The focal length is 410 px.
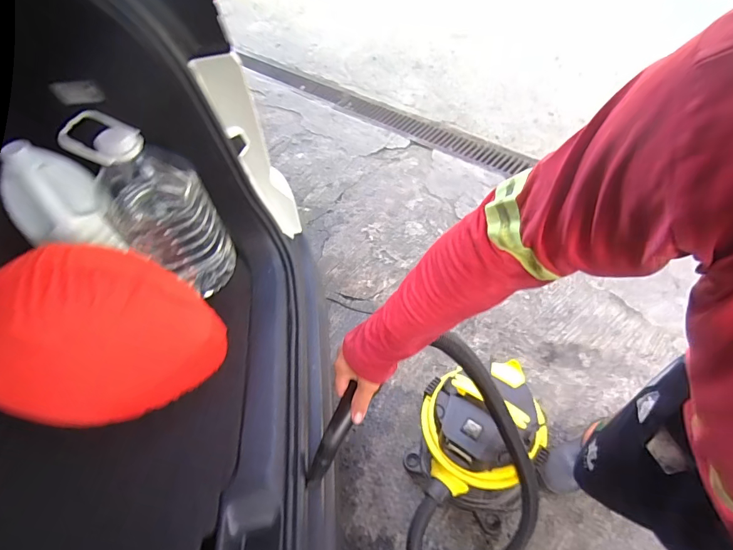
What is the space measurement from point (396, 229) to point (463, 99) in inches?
36.15

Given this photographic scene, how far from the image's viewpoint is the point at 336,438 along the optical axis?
618 millimetres

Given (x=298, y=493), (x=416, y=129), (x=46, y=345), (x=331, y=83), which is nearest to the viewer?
(x=46, y=345)

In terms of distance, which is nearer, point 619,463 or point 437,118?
point 619,463

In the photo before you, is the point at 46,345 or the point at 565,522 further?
the point at 565,522

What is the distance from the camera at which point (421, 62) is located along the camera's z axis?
2413 mm

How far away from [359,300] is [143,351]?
3.355ft

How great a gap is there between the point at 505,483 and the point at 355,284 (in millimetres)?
904

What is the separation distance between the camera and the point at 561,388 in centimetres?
129.5

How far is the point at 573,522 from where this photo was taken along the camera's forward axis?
1063mm

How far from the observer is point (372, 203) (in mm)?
1864

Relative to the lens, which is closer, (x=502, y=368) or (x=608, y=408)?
(x=502, y=368)

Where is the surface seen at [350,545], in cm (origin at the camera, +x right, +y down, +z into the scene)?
(-4.2, 72.1, 108.5)

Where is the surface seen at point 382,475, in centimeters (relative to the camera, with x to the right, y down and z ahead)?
(4.6, 58.1, 118.1)

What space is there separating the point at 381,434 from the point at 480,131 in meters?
1.585

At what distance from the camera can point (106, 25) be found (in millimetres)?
525

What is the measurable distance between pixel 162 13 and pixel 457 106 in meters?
1.829

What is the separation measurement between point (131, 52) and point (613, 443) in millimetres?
878

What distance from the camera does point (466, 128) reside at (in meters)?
2.124

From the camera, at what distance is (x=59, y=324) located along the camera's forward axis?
53.7cm

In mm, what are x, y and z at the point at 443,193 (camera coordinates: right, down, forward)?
(351, -374, 1868)

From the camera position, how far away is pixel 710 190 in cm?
20.7

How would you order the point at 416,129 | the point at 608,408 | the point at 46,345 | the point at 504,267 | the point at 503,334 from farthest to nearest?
the point at 416,129 → the point at 503,334 → the point at 608,408 → the point at 46,345 → the point at 504,267
